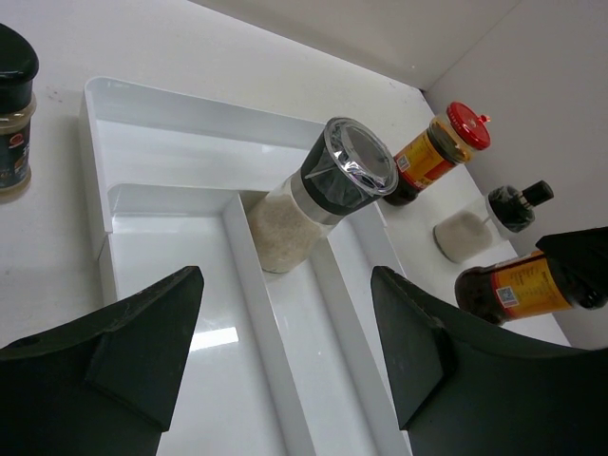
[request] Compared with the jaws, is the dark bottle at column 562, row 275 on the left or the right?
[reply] Looks like right.
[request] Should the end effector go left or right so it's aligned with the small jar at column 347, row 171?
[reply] Looks like right.
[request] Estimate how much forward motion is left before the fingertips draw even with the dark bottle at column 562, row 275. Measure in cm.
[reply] Estimated 8.7cm.
